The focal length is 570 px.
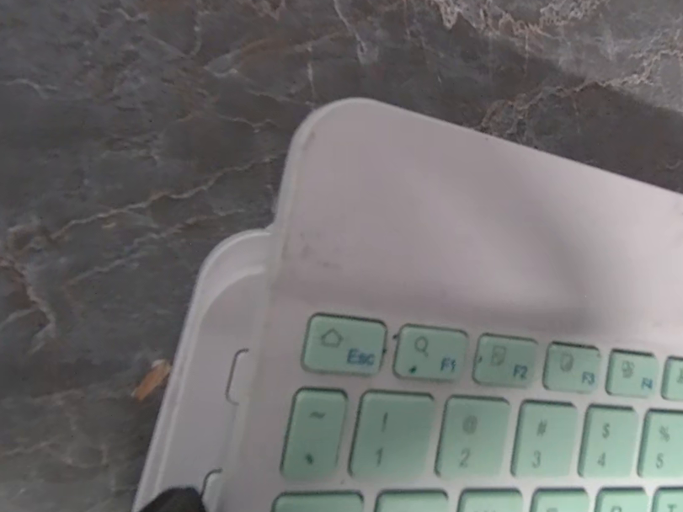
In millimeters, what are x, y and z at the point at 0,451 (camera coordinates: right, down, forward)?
(-63, 34, 131)

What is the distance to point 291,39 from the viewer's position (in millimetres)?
135

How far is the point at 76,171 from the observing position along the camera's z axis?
130mm

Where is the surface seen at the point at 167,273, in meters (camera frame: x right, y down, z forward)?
(-0.035, 0.003, 0.134)

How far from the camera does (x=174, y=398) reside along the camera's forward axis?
0.425 feet

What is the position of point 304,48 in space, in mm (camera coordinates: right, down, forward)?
(-8, -46, 136)

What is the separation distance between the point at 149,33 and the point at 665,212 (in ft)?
0.38

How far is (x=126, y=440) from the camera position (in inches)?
5.35

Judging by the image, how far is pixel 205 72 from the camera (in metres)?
0.13

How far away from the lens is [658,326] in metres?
0.10

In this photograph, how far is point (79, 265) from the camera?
0.430ft

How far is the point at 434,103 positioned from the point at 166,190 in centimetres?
6.6

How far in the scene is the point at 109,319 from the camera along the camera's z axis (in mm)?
133

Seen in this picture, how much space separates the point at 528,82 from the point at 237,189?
0.268 ft

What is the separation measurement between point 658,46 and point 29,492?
19.1cm

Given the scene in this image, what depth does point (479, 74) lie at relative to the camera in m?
0.15
